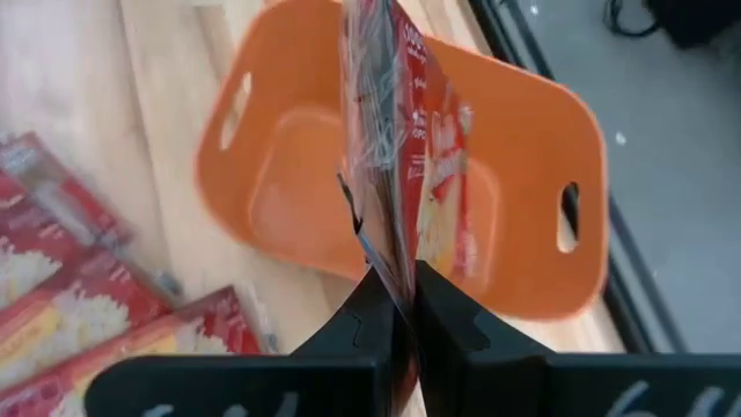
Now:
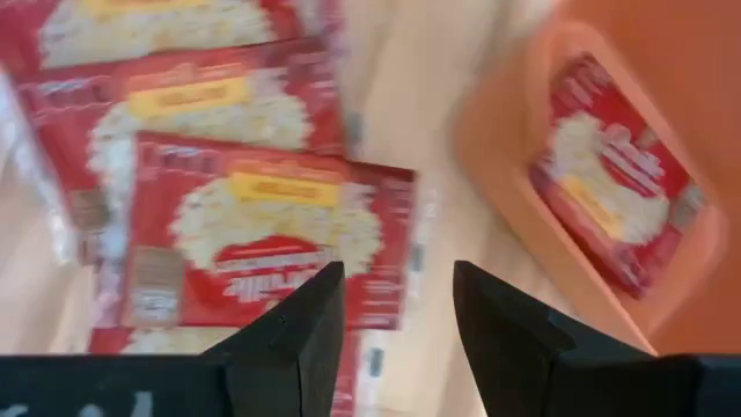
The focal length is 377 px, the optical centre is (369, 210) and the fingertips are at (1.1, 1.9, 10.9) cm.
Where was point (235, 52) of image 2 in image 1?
[32, 296]
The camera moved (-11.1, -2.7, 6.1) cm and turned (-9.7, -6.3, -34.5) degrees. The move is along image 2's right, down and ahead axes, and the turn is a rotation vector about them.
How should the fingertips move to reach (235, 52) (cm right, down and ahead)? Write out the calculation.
Match in image 1: (32, 296)
Lens distortion: small
With the camera's turn undone = (32, 296) rotated by (9.7, 6.3, 34.5) degrees = (120, 51)
Disparity in x = 120 - 235 = -115 px
Pixels from centre = 120 - 369 = -249 px
Depth = (focal length × move right - pixels from centre × move ahead) / disparity = (377 × (-11.1) - (-249) × 6.1) / (-115) = (-4184.7 - (-1518.9)) / (-115) = -2665.8 / (-115) = 23.2 cm
Right of the camera = (x - centre x) × depth / focal length = (235 - 369) × 23.2 / 377 = -8.2 cm
Down from the camera = (y - centre y) × depth / focal length = (52 - 210) × 23.2 / 377 = -9.7 cm
Offset = (right, down, depth) - fingertips = (-8.2, -9.7, 23.2) - (1.1, 1.9, 10.9) = (-9.3, -11.6, 12.3) cm
Between the fingers? no
